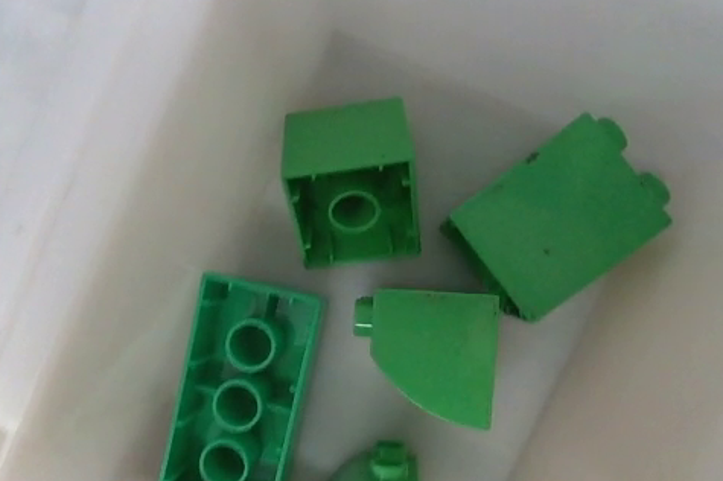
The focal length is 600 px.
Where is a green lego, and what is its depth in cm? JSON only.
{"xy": [346, 163], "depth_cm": 14.2}
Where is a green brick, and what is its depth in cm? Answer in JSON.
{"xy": [573, 210], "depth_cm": 13.2}
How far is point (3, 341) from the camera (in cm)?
10.2
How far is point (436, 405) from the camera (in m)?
0.137
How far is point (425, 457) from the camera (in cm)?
16.9
